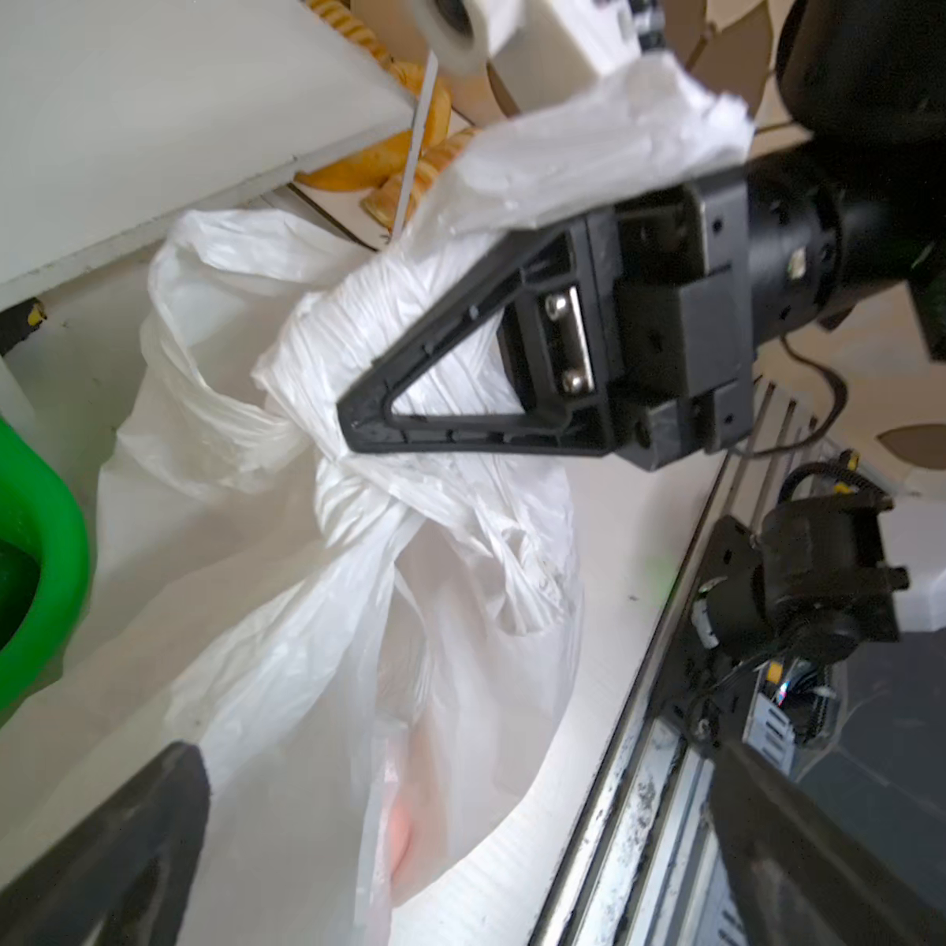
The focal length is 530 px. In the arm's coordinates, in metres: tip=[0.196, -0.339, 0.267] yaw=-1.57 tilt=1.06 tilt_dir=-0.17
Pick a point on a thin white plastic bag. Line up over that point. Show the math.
Thin white plastic bag: at (329, 625)
Where the gripper would land: (323, 819)
Error right in the picture ≈ -0.023 m
Error up in the picture ≈ 0.036 m
Picture right, in the arm's axes = (cos(yaw), sin(yaw)) = (cos(-1.57), sin(-1.57)) = (0.001, -1.000)
Picture up, in the arm's axes = (-sin(yaw), cos(yaw)) = (1.000, 0.001)
Move = error right × picture right + error up × picture up = -0.023 × (0.001, -1.000) + 0.036 × (1.000, 0.001) = (0.036, 0.023) m
New position = tip + move = (0.196, -0.339) + (0.036, 0.023) = (0.232, -0.316) m
Distance to move = √(0.036² + 0.023²) = 0.043 m
Lined up to begin with (within 0.02 m)? 0.043 ≥ 0.02, so no
